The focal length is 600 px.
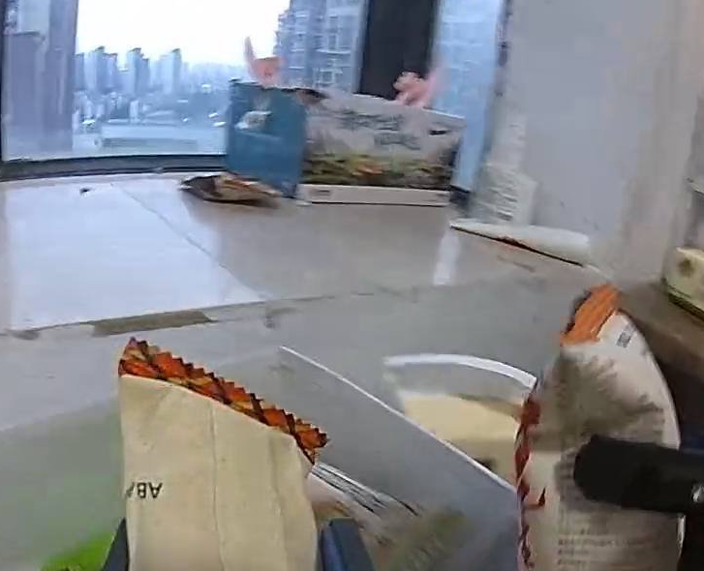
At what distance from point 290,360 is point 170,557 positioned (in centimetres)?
32.5

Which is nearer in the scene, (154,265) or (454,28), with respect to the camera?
(154,265)

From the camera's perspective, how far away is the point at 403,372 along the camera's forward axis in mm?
454

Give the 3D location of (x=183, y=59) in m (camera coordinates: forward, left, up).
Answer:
(0.922, 0.263, 0.387)

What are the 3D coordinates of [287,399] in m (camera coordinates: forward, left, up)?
(0.420, 0.046, -0.081)

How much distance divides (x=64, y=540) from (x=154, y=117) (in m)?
0.77

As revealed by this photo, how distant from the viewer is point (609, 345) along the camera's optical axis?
17.5cm

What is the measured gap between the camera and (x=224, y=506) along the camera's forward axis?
0.334 ft

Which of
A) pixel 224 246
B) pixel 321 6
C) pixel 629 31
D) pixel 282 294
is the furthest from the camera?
pixel 321 6

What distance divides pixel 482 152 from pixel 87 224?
631 mm

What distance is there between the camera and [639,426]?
0.16 meters

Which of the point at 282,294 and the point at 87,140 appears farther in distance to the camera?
the point at 87,140

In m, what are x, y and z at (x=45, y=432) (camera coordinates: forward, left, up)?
(0.289, 0.167, -0.078)

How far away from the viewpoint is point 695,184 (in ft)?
2.80

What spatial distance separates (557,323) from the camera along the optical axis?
752 mm

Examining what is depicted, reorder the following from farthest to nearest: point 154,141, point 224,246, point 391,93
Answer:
point 391,93 > point 154,141 > point 224,246

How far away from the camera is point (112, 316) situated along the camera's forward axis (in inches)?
15.68

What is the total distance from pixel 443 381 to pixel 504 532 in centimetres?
18.7

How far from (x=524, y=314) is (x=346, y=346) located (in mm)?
265

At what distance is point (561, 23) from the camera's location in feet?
2.68

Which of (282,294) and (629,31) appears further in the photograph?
(629,31)

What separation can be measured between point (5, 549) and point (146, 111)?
2.591ft

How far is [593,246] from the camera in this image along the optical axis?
0.82 meters
